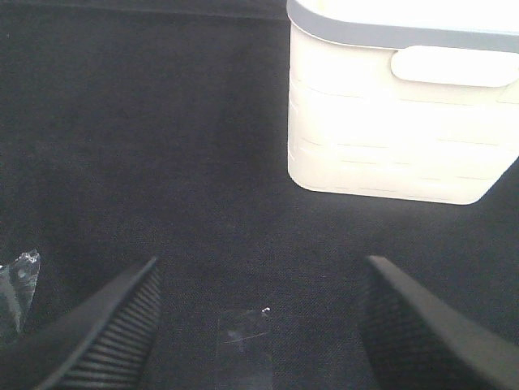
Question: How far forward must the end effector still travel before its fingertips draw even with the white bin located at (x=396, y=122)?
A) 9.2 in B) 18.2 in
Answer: A) 9.2 in

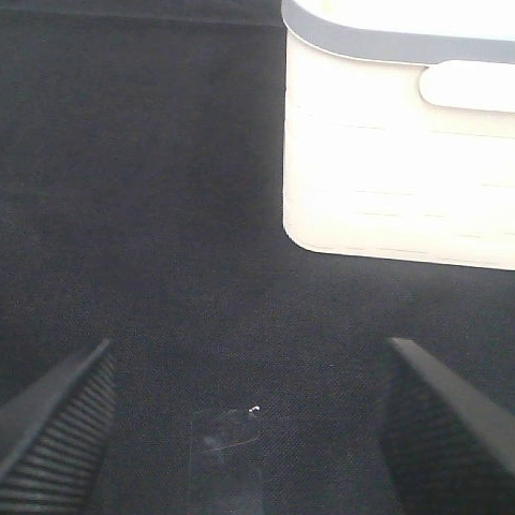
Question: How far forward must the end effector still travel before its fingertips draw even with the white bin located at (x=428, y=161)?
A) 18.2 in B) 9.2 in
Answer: B) 9.2 in

